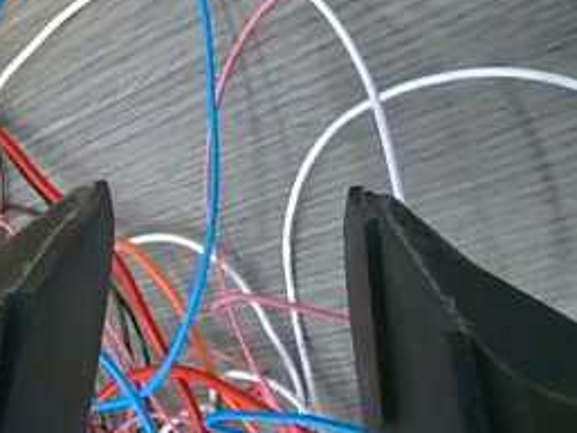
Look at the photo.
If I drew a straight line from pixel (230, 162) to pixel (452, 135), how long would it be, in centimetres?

6.3 cm

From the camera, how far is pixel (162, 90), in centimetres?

23.7 cm

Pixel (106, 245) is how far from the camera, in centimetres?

14.2 cm

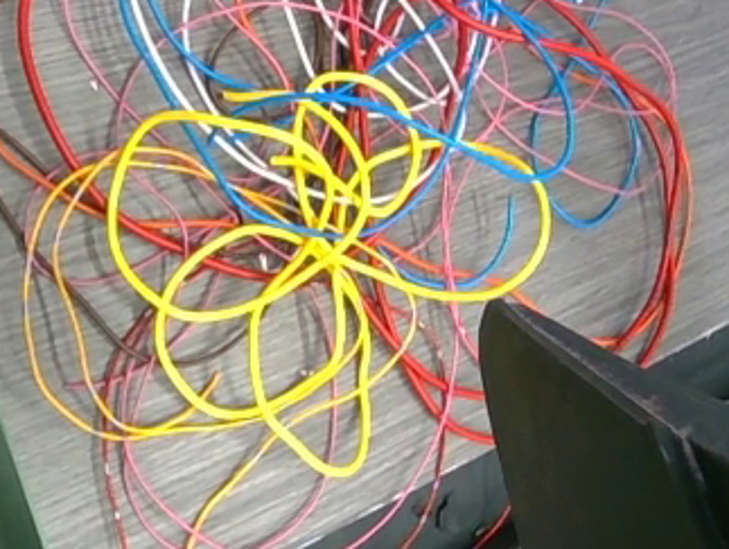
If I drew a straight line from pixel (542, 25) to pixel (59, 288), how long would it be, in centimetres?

23.1 cm

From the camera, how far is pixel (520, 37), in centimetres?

36.6 cm

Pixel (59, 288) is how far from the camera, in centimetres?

25.5 cm

